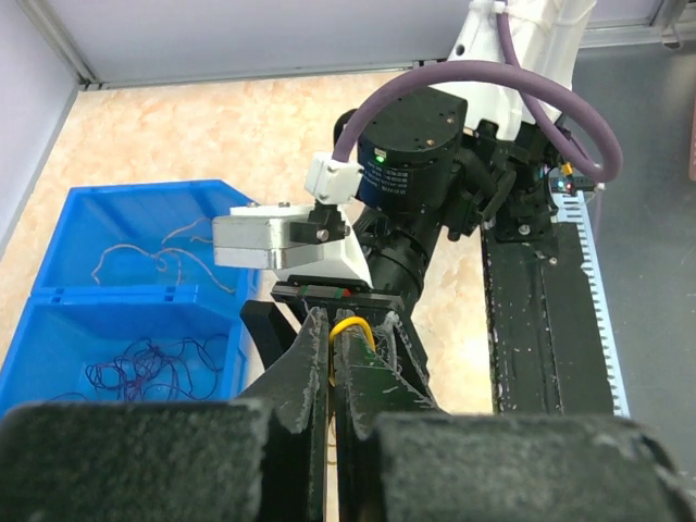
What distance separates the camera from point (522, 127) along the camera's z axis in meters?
0.509

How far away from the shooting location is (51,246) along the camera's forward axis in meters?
0.546

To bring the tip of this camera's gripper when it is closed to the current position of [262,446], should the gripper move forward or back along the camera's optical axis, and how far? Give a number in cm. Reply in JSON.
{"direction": "back", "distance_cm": 11.2}

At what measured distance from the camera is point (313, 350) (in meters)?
0.106

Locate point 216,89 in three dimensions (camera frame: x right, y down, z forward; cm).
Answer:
(-23.0, -29.9, 81.2)

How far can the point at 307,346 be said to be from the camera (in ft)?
0.355

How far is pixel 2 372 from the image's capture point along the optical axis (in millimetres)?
473

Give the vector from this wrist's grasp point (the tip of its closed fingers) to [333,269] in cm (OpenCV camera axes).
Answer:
(-0.3, -1.5, 9.2)

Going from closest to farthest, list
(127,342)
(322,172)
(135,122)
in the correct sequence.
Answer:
(322,172)
(127,342)
(135,122)

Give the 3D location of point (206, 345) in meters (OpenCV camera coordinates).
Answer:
(-0.176, 0.104, 0.575)

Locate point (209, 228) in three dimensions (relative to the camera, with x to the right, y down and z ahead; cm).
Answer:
(-19.1, -4.4, 63.9)

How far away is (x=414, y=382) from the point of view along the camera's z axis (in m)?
0.262

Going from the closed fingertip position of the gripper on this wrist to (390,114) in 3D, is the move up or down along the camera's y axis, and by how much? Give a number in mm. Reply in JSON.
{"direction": "up", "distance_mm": 99}

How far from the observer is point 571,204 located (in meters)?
0.617

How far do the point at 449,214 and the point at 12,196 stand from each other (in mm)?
745

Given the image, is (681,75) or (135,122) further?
(135,122)

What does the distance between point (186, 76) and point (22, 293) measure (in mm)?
477

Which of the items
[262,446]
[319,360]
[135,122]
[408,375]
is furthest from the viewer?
[135,122]

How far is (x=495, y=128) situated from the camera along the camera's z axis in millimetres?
323

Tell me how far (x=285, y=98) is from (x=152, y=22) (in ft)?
0.909

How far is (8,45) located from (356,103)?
1.885 feet

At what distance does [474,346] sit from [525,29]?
347mm

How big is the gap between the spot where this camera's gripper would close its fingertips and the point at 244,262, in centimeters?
7.8

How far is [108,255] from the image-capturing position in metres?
0.636

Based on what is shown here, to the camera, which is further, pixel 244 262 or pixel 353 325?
pixel 244 262

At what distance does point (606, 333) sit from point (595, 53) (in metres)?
0.466

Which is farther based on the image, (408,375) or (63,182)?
(63,182)
